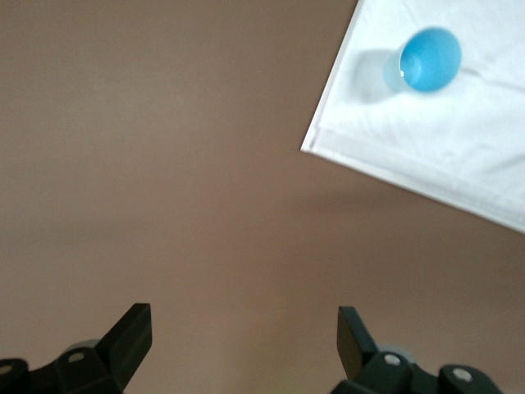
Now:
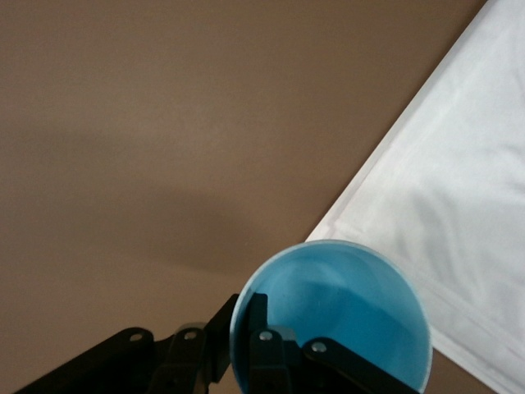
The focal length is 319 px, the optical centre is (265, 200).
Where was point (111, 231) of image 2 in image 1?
[179, 172]
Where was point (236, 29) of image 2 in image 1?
[224, 15]
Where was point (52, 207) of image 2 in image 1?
[135, 168]
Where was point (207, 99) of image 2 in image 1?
[218, 67]
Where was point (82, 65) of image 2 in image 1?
[128, 67]
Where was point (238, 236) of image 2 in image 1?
[261, 151]
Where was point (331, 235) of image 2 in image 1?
[318, 134]
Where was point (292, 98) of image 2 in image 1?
[272, 51]
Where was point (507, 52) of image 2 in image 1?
out of view
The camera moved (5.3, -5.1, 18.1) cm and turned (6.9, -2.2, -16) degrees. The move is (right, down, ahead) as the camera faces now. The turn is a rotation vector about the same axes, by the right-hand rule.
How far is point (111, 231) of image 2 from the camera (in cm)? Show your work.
In image 1: (179, 172)
Lens distortion: small
Without the rotation = (179, 172) rotated by (-6.9, 2.2, 16) degrees = (198, 190)
Disparity in x = 198 - 111 = 87 px
Pixels from centre = 198 - 265 = -67 px
Depth = (focal length * move right - pixels from centre * move ahead) / disparity = (319 * 5.3 - (-67) * 18.1) / 87 = (1690.7 - (-1212.7)) / 87 = 2903.4 / 87 = 33.4 cm
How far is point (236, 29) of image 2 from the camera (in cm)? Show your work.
In image 1: (224, 15)
Lens distortion: small
Without the rotation = (224, 15) rotated by (-6.9, 2.2, 16) degrees = (282, 61)
Disparity in x = 282 - 236 = 46 px
Pixels from centre = 282 - 265 = 17 px
Depth = (focal length * move right - pixels from centre * move ahead) / disparity = (319 * 5.3 - 17 * 18.1) / 46 = (1690.7 - 307.7) / 46 = 1383 / 46 = 30.1 cm
